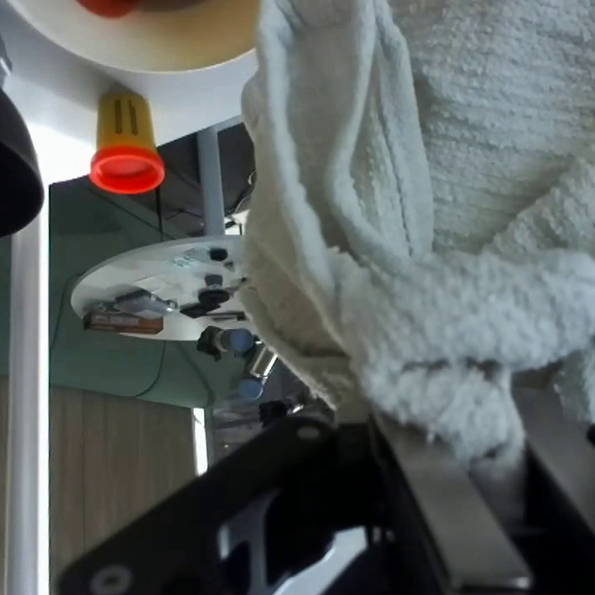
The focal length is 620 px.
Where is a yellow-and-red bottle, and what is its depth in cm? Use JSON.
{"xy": [128, 142], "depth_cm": 41.7}
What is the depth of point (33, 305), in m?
0.449
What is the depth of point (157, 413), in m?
3.500
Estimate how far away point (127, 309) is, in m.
2.131
